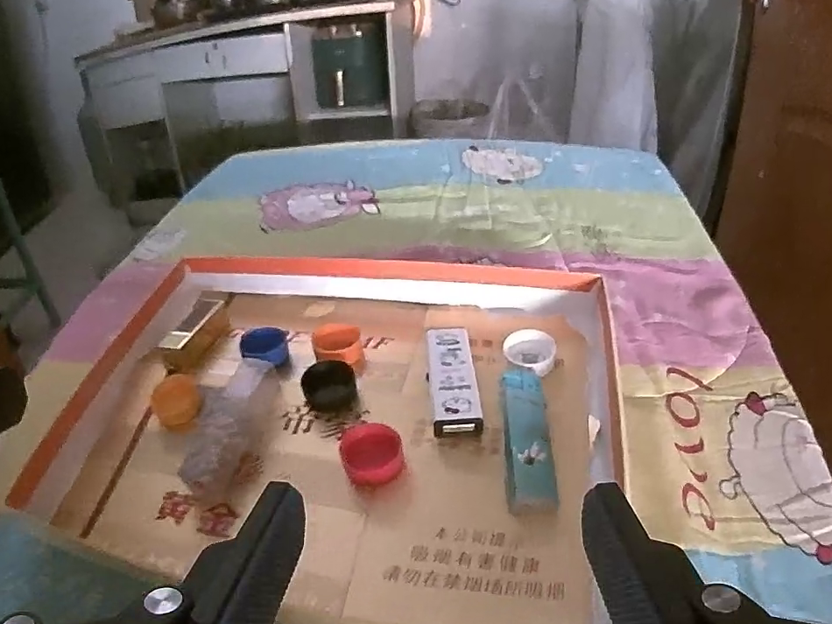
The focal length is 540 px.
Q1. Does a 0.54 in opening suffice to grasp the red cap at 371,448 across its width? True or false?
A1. false

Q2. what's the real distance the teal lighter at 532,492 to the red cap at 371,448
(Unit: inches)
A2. 3.1

